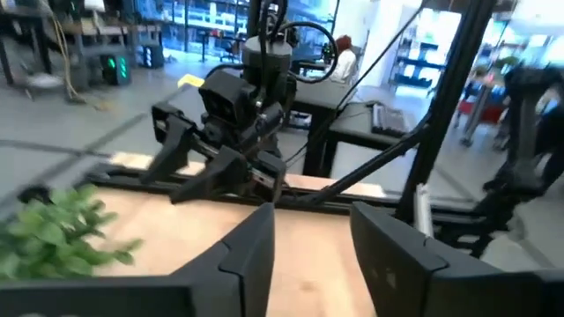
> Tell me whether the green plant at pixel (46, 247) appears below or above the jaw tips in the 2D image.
below
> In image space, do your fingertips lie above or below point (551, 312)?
above
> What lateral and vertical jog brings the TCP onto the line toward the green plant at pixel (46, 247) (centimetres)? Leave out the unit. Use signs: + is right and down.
(-25.6, +12.8)
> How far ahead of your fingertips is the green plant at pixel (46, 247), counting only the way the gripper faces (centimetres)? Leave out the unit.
14.6
